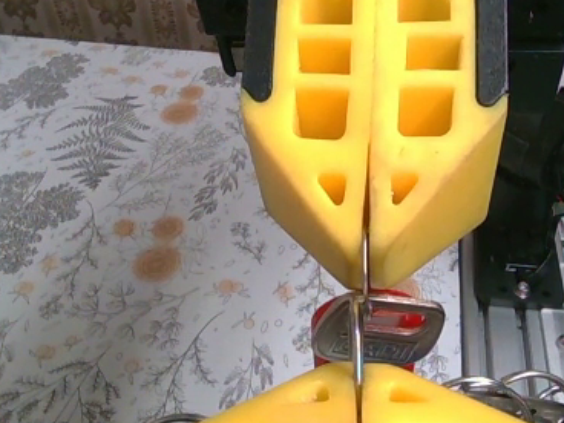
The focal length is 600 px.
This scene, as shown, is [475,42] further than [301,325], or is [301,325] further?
[301,325]

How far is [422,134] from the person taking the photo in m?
0.115

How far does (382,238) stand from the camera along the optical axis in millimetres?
101

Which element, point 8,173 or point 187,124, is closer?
point 8,173

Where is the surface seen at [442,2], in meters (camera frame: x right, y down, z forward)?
(0.032, -0.042, 0.115)

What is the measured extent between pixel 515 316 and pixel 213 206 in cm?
28.6

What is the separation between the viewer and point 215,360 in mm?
455

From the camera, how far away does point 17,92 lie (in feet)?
2.356

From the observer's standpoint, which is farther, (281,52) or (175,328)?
(175,328)

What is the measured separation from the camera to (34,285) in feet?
1.688

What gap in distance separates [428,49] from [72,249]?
1.574 ft

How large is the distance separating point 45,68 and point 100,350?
1.415 ft

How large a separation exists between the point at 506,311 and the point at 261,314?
0.196 m

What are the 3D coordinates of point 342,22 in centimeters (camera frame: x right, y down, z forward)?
(1.3, -4.0, 12.3)

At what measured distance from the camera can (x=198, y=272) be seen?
0.516m

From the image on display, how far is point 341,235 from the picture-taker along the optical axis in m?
0.103

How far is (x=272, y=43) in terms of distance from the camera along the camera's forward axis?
11.6 centimetres

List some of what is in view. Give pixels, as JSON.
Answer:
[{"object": "thin silvery wire keyring", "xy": [367, 267]}]
